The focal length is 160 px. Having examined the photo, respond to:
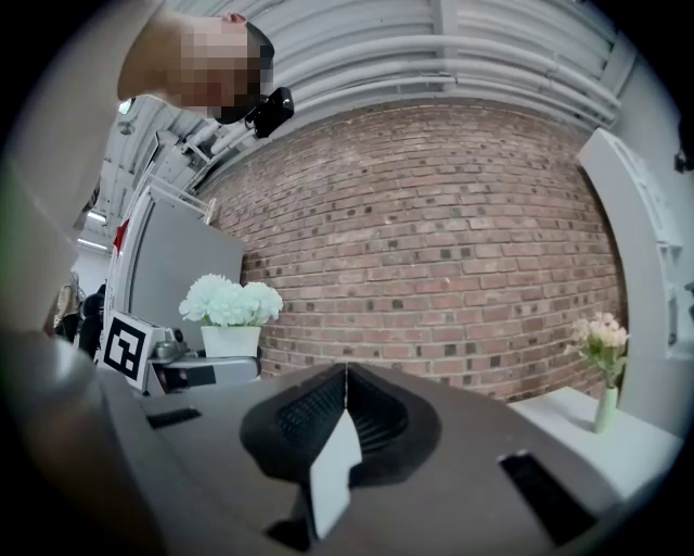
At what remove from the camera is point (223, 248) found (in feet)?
2.21

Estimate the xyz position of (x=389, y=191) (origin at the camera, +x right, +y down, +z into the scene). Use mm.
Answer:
(185, -381, 683)

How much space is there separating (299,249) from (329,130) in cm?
89.6

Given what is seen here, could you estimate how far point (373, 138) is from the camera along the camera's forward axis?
0.78 m

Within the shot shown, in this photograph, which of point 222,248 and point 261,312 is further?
point 222,248

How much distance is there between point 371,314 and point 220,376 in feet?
1.74

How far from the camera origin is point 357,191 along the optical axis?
2.405 feet

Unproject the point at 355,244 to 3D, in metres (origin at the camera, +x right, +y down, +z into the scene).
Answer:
(0.026, -0.131, 0.683)

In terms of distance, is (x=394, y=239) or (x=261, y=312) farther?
(x=394, y=239)

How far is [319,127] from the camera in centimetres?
96.0

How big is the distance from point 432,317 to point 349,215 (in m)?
0.54

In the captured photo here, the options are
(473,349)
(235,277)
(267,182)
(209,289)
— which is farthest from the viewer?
(267,182)

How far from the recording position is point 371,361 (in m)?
0.57

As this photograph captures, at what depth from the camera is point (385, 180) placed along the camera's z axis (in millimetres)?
701

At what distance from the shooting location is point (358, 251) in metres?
0.67

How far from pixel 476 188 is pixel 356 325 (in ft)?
2.58

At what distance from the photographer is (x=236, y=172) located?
3.911ft
